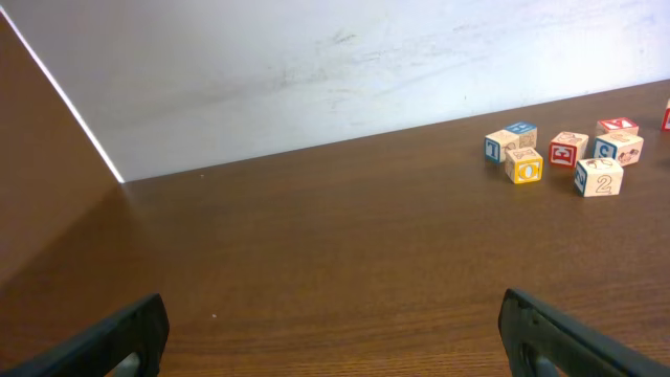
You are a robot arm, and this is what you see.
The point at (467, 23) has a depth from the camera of 52 centimetres.
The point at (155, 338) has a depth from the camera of 9 centimetres.
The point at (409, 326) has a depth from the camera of 27 centimetres.
